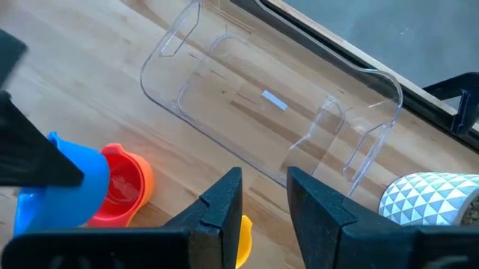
(1) Which way is the orange cup at <123, 183> from the gripper, left or right? Reply in plain English.
Solution: The lateral correction needed for the orange cup at <123, 183> is to the left.
(2) Robot, how far up or down in your own frame do you need to shift to line up with the orange cup at <123, 183>? Use centimeters. Reply in plain English.
Solution: Viewed through the wrist-mounted camera, the orange cup at <123, 183> is displaced vertically from the gripper's boresight by 11.4 cm down.
(3) How much further along its pointing direction must the tool tip go to reach the level of the orange cup at <123, 183>? Use centimeters. Reply in plain English.
Solution: Along the gripper's pointing direction, the orange cup at <123, 183> lies ahead of the fingertips by 17.8 cm.
